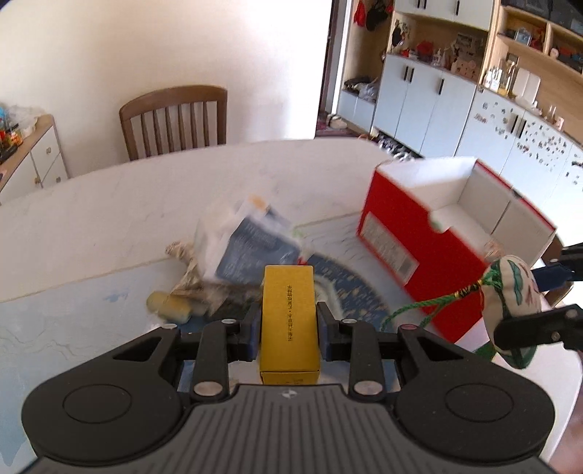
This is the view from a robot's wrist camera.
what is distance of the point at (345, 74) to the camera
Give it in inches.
around 104.2 in

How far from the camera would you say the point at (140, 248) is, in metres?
around 0.329 m

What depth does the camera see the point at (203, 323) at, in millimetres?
around 263 mm

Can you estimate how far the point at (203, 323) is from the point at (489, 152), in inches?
around 81.3 in

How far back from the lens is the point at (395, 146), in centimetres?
around 233.7 cm

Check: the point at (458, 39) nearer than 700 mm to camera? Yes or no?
no

